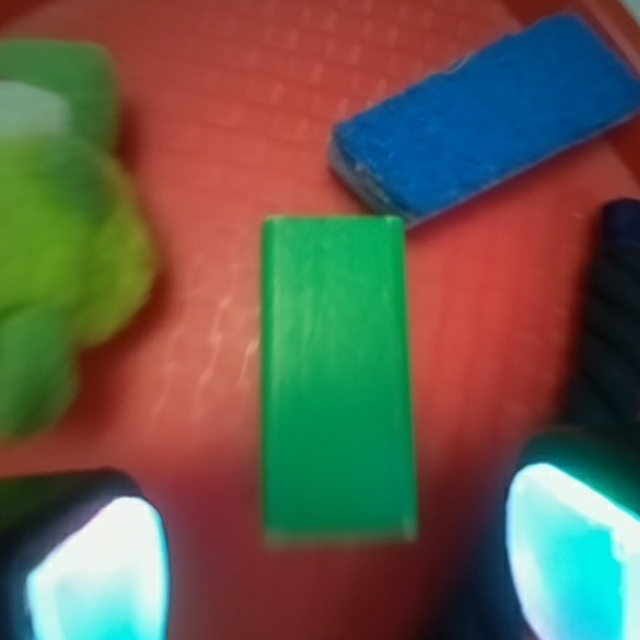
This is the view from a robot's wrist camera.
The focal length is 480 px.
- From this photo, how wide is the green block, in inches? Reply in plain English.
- To grasp the green block, the gripper must open about 1.1 inches.
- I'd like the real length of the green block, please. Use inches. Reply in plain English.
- The true length of the green block, not its pixel size, is 2.4 inches.
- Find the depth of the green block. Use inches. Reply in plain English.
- From where the picture was taken, the green block is about 3.6 inches away.
